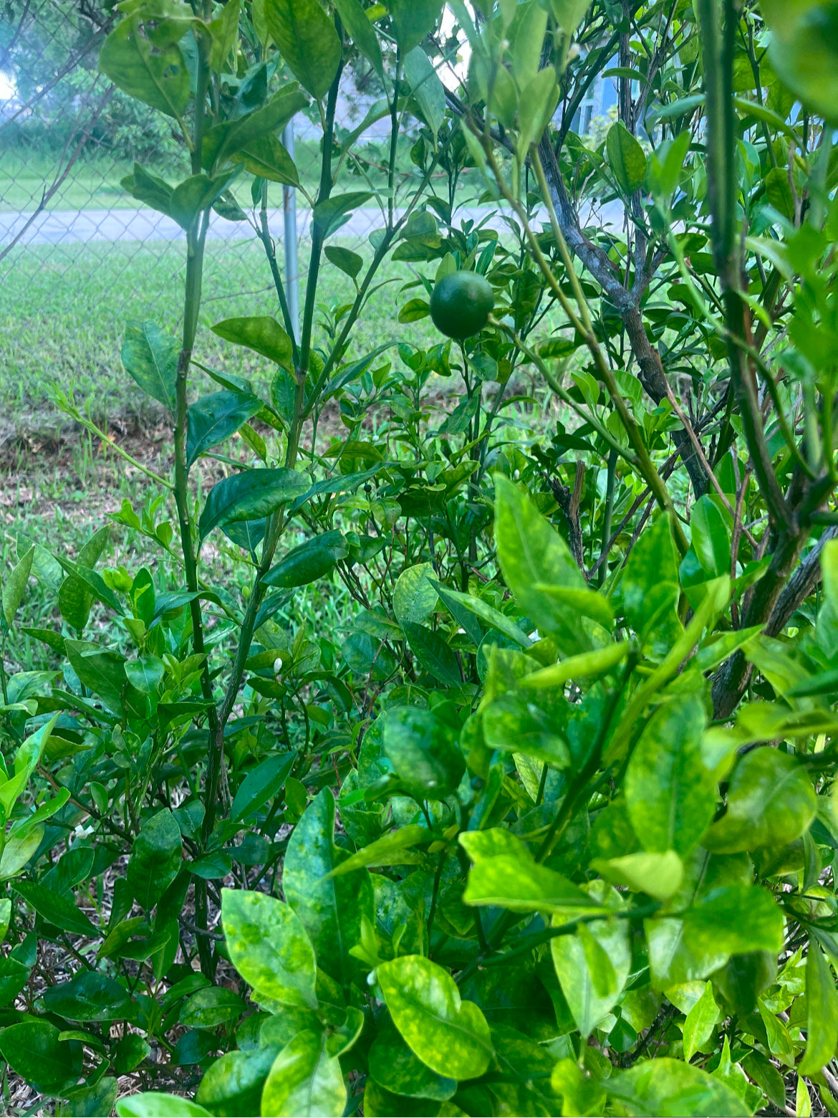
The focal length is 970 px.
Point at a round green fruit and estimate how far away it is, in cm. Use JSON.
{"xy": [462, 304], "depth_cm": 55.7}
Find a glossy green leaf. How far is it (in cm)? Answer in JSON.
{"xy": [323, 891], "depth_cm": 43.5}
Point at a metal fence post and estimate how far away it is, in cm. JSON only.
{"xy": [291, 241], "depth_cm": 265.2}
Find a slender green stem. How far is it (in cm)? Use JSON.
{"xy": [276, 274], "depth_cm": 62.9}
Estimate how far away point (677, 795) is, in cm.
36.2
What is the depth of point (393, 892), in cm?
48.0
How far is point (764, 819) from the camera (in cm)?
37.9
